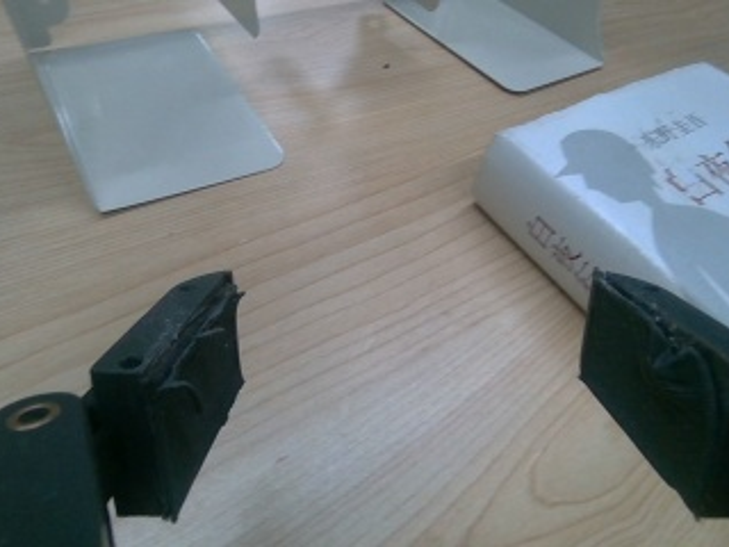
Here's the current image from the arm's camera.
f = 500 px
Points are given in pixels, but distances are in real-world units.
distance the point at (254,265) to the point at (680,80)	21.9 cm
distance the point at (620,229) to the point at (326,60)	19.7 cm
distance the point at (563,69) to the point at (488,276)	18.6 cm
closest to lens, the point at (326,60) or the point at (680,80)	the point at (680,80)
